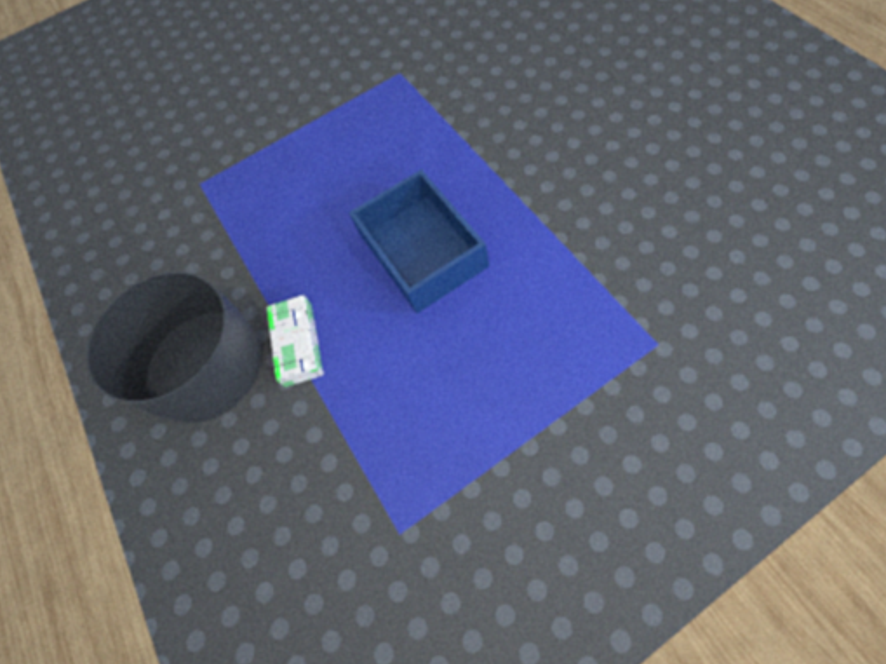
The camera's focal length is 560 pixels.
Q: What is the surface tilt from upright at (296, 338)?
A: 90 deg
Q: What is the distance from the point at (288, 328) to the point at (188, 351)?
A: 10.7 centimeters
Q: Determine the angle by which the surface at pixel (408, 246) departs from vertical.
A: 90 deg
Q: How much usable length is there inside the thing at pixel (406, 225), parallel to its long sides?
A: 10.7 centimeters
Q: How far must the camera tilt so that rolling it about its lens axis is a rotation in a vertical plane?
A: 64 deg
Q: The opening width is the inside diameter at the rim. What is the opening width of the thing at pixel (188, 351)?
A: 11.8 centimeters
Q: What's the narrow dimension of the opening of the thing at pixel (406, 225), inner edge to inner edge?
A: 7.8 centimeters
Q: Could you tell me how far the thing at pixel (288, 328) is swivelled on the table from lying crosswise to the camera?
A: 75 deg
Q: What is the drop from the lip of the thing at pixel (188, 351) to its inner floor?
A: 7.4 centimeters
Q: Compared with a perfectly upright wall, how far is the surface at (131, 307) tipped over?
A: 1 deg
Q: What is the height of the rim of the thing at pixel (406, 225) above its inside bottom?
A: 3.8 centimeters
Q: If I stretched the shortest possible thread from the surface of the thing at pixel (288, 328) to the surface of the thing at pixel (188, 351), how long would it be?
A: 1.6 centimeters
